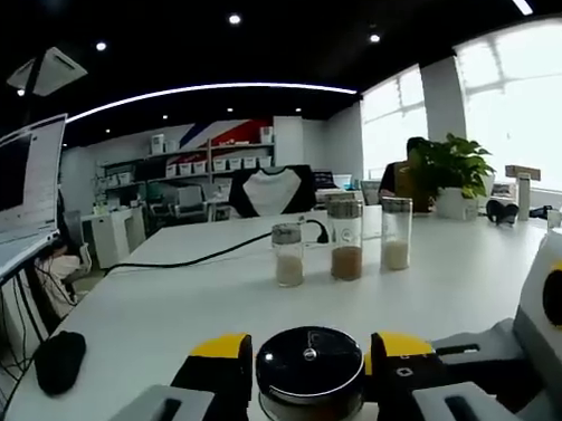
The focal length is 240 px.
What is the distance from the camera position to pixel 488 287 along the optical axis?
0.23 m

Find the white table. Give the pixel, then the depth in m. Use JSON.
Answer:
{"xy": [161, 306], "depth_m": 0.292}

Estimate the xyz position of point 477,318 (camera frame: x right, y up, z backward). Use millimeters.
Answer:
(221, -121, -177)

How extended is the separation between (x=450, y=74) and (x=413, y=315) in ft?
10.31

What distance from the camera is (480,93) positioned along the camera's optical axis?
1660mm

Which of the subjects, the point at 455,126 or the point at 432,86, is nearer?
the point at 455,126

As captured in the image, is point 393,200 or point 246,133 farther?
point 246,133

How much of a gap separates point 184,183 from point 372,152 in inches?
152.63

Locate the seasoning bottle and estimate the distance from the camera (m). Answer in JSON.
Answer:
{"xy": [308, 370], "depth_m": 0.077}

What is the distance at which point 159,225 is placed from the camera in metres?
4.14

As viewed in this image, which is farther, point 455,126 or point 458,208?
point 455,126

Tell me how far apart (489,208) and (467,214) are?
4.28 inches

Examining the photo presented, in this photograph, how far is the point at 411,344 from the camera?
76mm

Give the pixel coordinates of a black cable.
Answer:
[172, 265]

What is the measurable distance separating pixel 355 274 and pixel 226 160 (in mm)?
4957

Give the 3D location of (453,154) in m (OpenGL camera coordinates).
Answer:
(0.695, 0.252, -0.764)

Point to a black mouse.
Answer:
(60,362)

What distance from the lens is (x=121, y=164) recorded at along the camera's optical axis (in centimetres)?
441.2

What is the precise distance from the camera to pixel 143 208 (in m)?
3.83

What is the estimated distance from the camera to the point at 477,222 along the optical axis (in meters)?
0.68

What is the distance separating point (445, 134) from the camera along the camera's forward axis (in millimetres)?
2278
